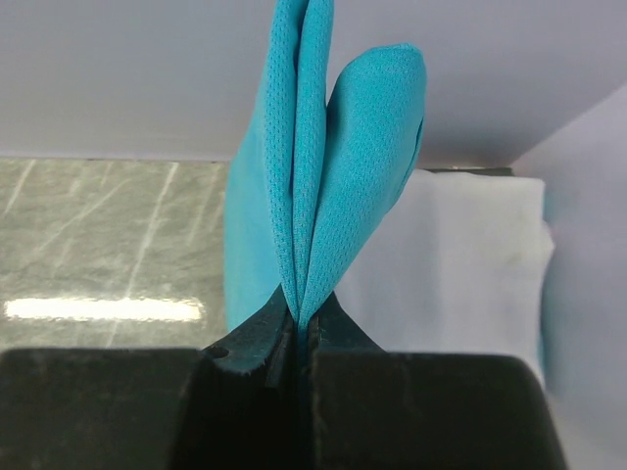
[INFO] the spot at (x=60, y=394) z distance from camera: 32 mm
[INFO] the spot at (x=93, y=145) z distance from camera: 379 mm
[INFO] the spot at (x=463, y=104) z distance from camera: 291 mm
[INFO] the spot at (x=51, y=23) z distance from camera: 211 mm
